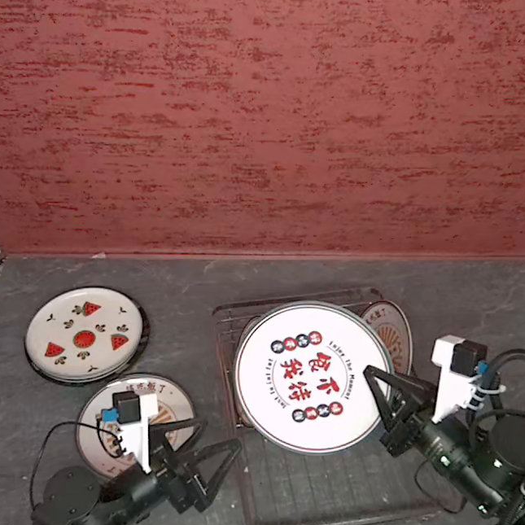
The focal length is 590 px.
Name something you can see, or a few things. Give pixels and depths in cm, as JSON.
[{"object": "strawberry pattern white plate", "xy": [78, 333], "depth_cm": 108.3}]
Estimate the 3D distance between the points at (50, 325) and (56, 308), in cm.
3.5
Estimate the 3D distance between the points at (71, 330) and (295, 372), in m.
0.515
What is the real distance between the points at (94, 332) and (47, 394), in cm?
13.8
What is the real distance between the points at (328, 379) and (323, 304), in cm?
10.3
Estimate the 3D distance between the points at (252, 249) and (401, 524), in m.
0.644
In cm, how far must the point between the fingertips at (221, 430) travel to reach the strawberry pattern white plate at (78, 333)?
45.6
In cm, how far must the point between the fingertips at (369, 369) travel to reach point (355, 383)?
2.6
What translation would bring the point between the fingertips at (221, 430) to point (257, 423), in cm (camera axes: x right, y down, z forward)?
4.5, -0.5, 2.3
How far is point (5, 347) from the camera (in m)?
1.102
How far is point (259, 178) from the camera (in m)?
1.121
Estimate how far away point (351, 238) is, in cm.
125.2
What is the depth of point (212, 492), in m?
0.672
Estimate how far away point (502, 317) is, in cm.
116.2
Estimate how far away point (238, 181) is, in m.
1.126
